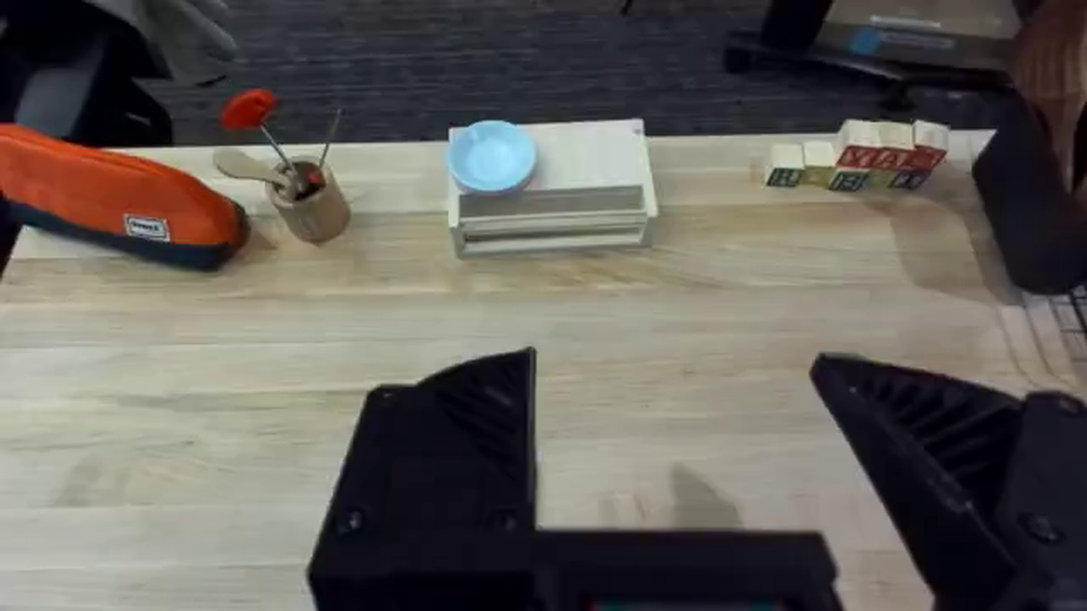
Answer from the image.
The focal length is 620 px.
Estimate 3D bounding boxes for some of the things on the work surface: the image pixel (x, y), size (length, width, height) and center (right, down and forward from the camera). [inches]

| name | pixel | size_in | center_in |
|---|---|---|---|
| white wooden box | [591, 185] | [7.2, 4.4, 2.1] | [0.2, -4.3, 23.3] |

